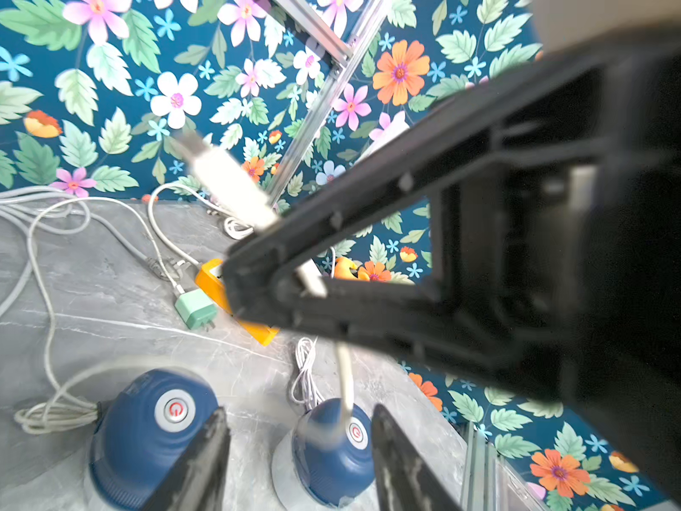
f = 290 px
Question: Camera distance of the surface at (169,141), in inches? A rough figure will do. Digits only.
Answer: 19

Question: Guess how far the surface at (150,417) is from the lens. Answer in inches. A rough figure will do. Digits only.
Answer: 7

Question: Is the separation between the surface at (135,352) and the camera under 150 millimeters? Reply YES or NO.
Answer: NO.

